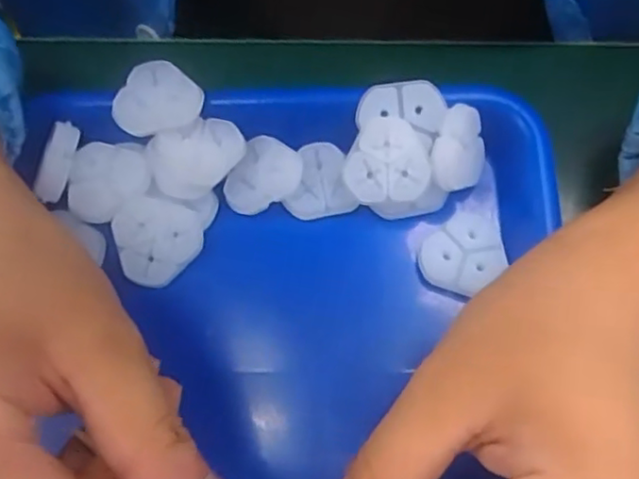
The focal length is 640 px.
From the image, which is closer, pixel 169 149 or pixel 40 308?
pixel 40 308

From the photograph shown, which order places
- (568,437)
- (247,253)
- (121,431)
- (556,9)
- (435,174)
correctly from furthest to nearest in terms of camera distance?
(247,253)
(556,9)
(435,174)
(121,431)
(568,437)

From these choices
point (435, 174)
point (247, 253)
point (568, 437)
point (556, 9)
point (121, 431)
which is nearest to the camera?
point (568, 437)

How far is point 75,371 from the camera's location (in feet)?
0.569

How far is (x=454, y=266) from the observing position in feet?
0.871

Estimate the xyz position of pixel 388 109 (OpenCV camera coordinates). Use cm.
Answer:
(3.0, -5.6, 27.3)

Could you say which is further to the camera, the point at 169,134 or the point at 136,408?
the point at 169,134

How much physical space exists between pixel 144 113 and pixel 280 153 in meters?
0.060

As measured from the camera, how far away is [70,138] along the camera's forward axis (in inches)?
11.16

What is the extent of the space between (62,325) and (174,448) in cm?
4.5

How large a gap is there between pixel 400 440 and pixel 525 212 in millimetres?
133

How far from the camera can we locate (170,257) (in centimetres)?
27.6

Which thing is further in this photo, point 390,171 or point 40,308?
point 390,171

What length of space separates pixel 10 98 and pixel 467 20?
0.237 m

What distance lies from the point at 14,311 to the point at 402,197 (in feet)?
0.513

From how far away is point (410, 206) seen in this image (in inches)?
10.89

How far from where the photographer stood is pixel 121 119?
277 millimetres

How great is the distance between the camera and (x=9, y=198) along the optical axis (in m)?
0.205

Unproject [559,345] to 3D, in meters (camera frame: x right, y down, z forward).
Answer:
(0.063, 0.028, 0.164)

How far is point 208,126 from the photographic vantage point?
0.284 metres

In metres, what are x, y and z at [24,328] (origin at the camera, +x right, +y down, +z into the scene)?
(-0.077, 0.023, 0.170)

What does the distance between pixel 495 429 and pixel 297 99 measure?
185 mm

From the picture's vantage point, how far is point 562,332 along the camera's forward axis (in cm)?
16.6
